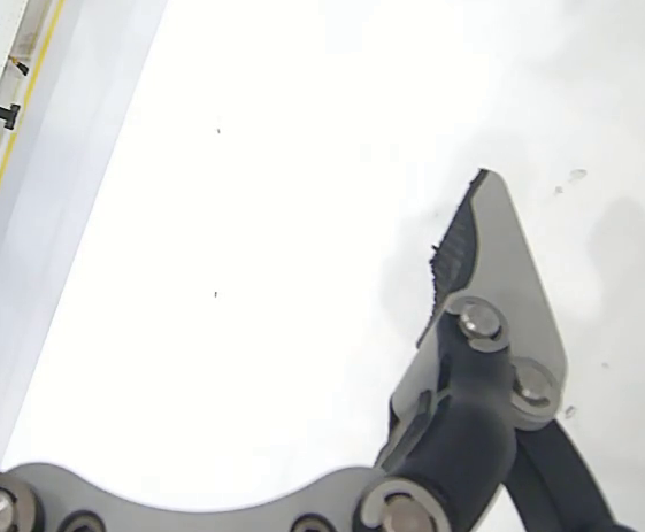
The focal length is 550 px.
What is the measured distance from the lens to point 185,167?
38.4cm

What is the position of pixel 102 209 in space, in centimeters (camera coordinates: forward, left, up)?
(44.5, 18.4, 4.4)

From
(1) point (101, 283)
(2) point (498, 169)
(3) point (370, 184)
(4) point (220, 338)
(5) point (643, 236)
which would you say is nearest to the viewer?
(5) point (643, 236)

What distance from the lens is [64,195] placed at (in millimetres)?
1899

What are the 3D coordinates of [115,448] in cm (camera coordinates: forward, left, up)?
(37.6, 13.8, -12.4)

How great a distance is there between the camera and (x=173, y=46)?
0.420 metres

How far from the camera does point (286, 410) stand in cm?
29.4

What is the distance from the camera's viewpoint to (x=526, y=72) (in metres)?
0.244

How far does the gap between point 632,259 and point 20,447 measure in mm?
465

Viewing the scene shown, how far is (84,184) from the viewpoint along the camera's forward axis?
1.821 metres

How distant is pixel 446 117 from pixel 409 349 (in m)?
0.105

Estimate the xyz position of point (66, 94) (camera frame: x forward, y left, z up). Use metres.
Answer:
(2.084, 1.056, 0.698)

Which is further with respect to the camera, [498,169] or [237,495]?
[237,495]

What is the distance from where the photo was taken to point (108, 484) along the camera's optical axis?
0.375 metres

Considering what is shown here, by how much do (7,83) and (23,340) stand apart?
1442 millimetres

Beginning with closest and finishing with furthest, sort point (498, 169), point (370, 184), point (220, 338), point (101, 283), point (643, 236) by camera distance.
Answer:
1. point (643, 236)
2. point (498, 169)
3. point (370, 184)
4. point (220, 338)
5. point (101, 283)

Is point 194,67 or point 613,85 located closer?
point 613,85

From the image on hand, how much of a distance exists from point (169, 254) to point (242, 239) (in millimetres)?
70

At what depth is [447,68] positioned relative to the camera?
26.6cm

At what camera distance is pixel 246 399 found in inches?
12.30

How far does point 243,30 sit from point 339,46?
0.311ft

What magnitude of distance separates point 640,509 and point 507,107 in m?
0.149

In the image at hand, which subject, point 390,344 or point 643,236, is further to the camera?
point 390,344
